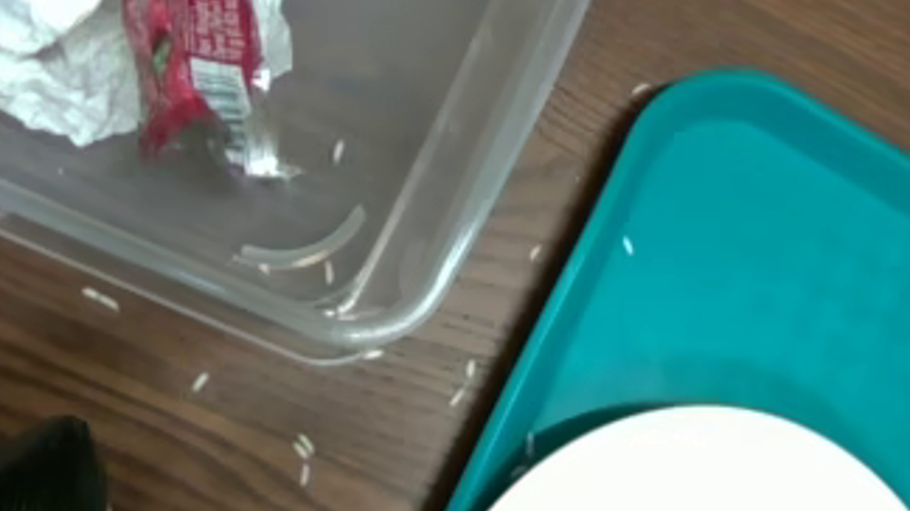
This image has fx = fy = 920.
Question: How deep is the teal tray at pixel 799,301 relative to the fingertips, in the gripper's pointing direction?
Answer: Approximately 19.8 centimeters.

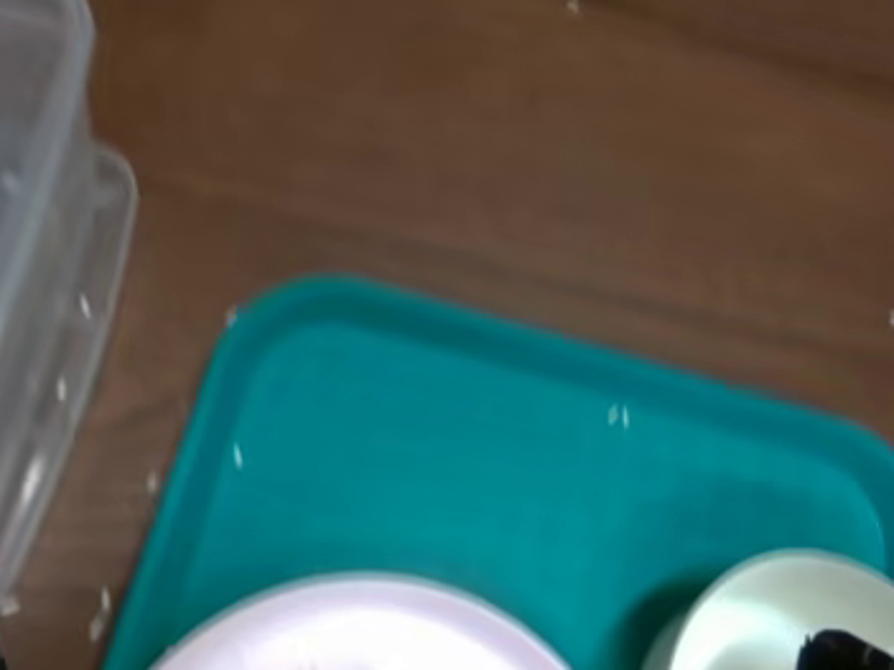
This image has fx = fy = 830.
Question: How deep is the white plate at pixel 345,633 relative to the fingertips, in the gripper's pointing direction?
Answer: Approximately 14.2 centimeters.

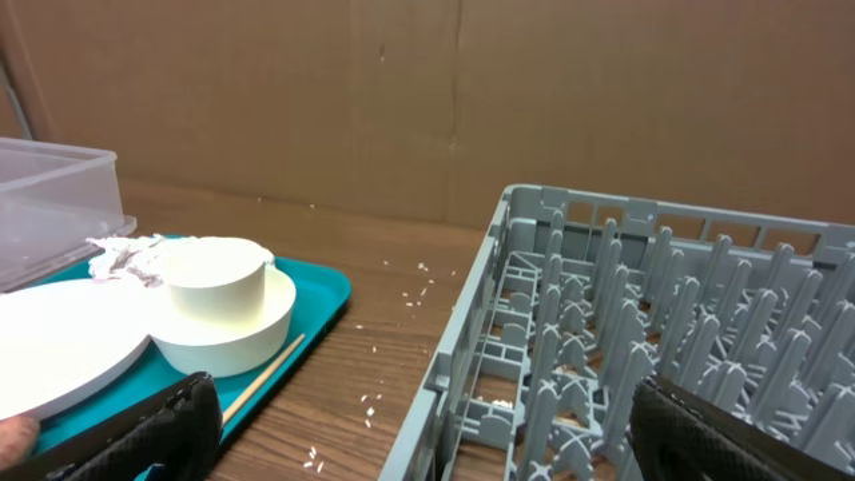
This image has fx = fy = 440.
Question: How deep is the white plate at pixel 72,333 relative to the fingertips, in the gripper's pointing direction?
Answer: Approximately 23.5 centimeters.

